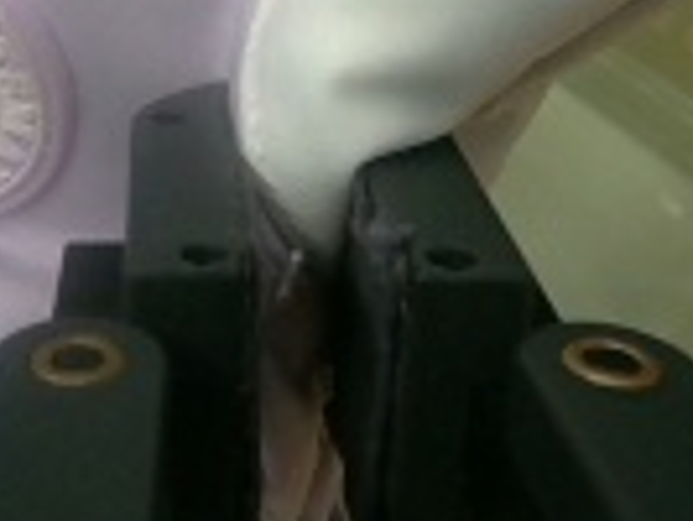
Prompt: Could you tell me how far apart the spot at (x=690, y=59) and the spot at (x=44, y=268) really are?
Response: roughly 21.9 centimeters

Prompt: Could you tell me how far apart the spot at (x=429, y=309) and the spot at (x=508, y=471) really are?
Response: roughly 1.2 centimeters

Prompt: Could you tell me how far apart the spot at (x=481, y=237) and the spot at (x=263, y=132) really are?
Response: roughly 2.2 centimeters

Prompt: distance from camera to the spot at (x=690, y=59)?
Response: roughly 29.5 centimeters

